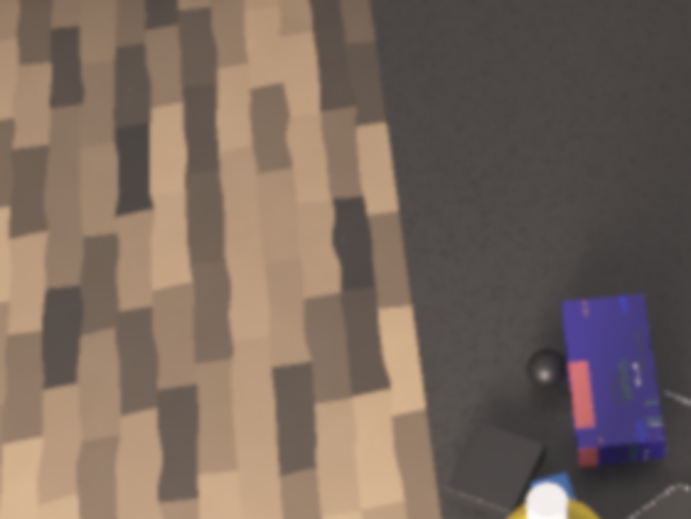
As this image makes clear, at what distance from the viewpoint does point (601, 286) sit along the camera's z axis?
5.183 ft

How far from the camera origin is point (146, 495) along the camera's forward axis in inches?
89.54

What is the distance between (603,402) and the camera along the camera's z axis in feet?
4.758

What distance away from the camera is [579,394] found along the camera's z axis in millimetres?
1460

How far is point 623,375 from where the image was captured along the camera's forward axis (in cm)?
146.5

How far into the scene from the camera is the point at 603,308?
1.515 meters

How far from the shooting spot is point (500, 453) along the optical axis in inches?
57.24

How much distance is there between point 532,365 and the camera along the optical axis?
149.4 cm

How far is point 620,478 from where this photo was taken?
4.727 feet
